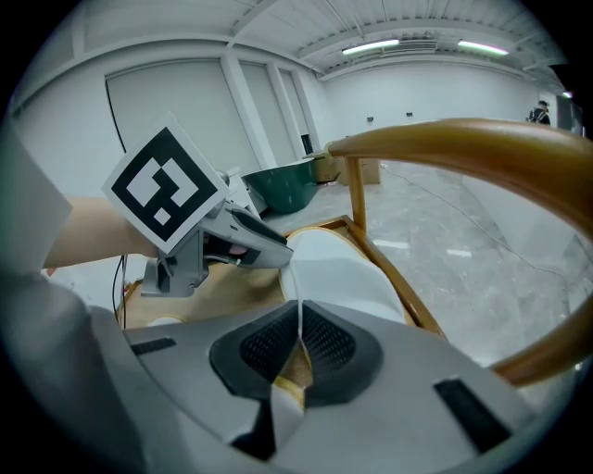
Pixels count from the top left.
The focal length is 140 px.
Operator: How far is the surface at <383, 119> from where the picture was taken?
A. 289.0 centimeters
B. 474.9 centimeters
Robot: A.
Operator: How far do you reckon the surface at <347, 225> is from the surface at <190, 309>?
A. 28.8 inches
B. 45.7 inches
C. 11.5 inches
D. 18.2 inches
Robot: C.
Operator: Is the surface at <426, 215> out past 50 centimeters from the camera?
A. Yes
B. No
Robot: A.
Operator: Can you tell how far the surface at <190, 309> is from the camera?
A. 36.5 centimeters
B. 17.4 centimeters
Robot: B.
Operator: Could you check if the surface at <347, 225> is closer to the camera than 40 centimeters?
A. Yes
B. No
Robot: A.
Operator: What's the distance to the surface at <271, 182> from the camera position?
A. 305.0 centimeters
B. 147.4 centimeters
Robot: B.
